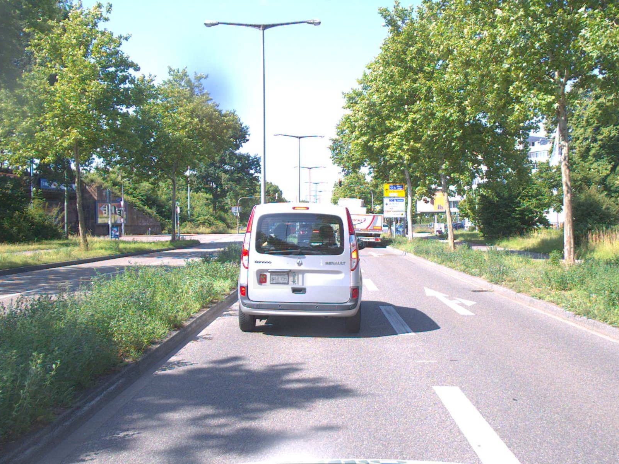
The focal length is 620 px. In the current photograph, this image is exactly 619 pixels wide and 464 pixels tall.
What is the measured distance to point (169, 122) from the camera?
4513 cm

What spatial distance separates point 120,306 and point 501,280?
10761 mm

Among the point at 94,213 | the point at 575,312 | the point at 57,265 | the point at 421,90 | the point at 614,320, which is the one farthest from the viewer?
the point at 94,213

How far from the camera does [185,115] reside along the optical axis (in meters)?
44.7

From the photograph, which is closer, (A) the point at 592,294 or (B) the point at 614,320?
(B) the point at 614,320

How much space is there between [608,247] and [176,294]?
79.1 ft

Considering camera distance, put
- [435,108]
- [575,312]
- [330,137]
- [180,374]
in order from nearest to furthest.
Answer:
[180,374], [575,312], [435,108], [330,137]

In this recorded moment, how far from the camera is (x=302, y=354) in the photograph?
7.26 metres

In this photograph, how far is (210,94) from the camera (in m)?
49.9

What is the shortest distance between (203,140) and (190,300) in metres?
36.6

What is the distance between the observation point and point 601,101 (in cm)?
1560

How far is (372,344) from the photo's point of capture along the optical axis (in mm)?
7906

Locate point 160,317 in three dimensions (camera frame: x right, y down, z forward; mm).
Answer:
(-1893, 1040, 7997)

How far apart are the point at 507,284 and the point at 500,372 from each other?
8.88m

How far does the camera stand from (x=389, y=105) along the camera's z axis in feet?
96.9

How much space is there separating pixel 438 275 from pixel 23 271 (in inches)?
527

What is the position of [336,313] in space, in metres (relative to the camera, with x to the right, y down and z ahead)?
(0.34, 1.00, 7.96)

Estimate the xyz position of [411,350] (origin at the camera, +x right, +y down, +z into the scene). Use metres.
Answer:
(1.25, 1.38, 7.61)

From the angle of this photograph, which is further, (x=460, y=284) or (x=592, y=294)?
(x=460, y=284)

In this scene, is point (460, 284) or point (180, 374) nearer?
point (180, 374)

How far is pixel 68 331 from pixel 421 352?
4.02 metres

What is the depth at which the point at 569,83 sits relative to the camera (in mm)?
15491

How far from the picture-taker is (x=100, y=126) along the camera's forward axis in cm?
3128
